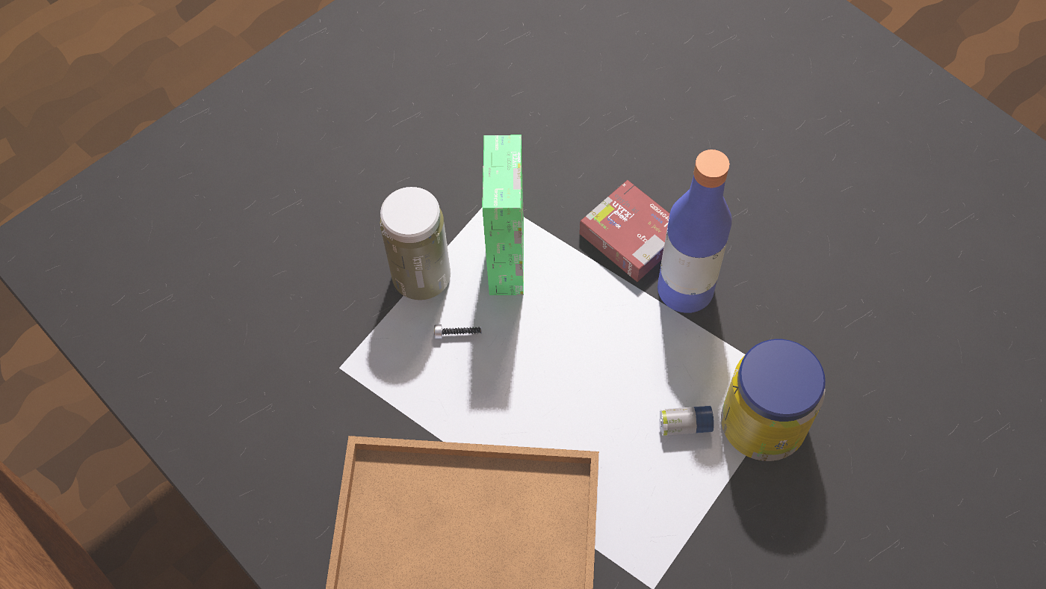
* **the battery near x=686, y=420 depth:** 118.3 cm.
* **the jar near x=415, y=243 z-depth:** 117.9 cm.
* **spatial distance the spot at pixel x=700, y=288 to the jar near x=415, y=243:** 29.2 cm.
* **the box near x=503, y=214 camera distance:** 114.0 cm.
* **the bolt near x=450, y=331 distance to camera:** 125.0 cm.
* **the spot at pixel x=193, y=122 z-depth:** 139.6 cm.
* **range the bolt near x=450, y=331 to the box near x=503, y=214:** 16.8 cm.
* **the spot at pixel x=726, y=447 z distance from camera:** 119.6 cm.
